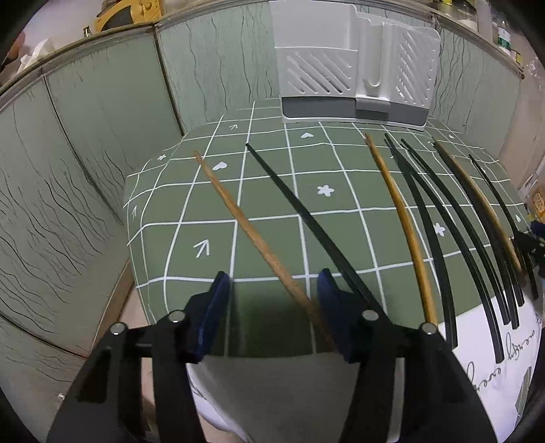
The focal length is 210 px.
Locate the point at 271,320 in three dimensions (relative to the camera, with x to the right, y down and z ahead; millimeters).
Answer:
(0, 54, 112)

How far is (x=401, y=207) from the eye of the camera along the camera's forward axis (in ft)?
0.492

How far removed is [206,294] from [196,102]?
77.1 centimetres

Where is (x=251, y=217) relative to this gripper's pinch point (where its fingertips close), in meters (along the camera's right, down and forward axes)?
(-0.015, -0.041, 0.030)

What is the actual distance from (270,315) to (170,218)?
0.117m

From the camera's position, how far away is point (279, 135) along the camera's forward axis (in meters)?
0.241

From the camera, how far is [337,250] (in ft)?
0.447

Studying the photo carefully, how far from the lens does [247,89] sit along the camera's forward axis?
1.901 ft

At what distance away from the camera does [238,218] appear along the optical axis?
160 millimetres

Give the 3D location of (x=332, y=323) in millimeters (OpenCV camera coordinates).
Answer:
(28, 45, 86)

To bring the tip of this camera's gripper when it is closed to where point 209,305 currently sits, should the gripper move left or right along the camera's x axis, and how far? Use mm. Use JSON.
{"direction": "left", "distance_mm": 28}

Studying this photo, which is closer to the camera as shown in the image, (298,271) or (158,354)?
(158,354)

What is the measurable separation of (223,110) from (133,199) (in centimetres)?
59.6

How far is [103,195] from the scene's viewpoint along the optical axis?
1.483ft

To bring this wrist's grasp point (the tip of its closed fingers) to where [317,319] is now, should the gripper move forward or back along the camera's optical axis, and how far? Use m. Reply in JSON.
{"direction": "back", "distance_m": 0.021}

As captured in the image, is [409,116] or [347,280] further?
[409,116]

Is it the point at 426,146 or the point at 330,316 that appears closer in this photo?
the point at 330,316

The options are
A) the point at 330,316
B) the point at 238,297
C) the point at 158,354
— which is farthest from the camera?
the point at 238,297

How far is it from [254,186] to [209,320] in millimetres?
126

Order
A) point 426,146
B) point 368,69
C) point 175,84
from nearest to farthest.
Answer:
point 368,69 → point 426,146 → point 175,84

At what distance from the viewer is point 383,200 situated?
16.0 centimetres

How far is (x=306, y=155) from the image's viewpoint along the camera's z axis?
207 millimetres

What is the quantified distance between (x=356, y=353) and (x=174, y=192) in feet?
0.637

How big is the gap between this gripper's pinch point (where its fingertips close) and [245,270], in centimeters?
1.8

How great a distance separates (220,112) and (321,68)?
22.31 inches

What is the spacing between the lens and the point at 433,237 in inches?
5.21

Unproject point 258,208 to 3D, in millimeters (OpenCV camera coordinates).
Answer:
(-11, -14, 166)
